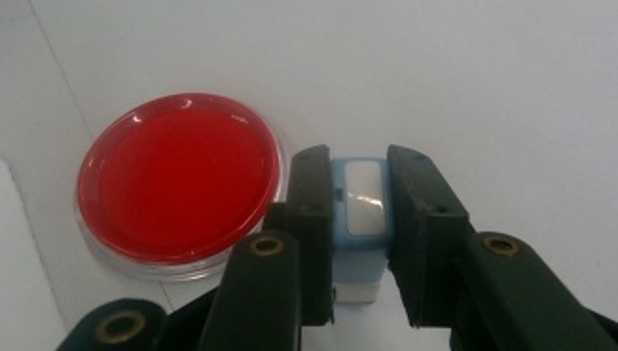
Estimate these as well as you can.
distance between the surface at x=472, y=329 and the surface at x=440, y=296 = 0.9 centimetres
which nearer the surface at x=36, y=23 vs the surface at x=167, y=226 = the surface at x=167, y=226
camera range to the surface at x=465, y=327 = 7.3 centimetres
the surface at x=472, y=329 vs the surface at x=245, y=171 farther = the surface at x=245, y=171
